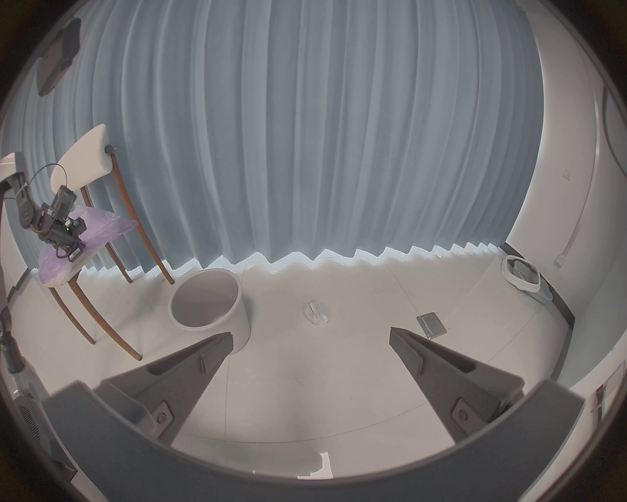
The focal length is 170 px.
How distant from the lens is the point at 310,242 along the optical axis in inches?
31.90

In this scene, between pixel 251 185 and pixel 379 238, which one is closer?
pixel 251 185

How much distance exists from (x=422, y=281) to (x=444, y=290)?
0.407 feet

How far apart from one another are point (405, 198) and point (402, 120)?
0.36m

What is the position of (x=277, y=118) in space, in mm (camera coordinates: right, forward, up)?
(-121, 495, 470)

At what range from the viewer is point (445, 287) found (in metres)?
0.72

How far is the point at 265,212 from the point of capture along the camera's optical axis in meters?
0.66

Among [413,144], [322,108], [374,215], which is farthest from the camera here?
[374,215]

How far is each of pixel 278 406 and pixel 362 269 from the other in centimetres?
69.2

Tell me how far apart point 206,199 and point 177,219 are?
203mm

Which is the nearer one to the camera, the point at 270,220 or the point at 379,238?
the point at 270,220

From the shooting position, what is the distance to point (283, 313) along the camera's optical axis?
637 millimetres

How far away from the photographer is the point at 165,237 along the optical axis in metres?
0.66

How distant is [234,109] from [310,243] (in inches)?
25.49

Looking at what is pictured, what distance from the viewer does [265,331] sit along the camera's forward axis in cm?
57.0

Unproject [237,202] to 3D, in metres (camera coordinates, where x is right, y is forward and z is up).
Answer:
(-0.321, 0.672, 0.211)

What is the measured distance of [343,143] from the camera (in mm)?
598

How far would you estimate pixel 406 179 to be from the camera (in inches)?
26.97

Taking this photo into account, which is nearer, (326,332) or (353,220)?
(326,332)

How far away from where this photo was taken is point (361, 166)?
60.7cm

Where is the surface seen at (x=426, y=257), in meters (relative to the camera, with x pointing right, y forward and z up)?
(0.711, 0.925, -0.037)

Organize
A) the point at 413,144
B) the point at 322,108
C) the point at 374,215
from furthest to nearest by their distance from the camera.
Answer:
the point at 374,215 → the point at 413,144 → the point at 322,108

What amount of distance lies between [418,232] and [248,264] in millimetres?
951
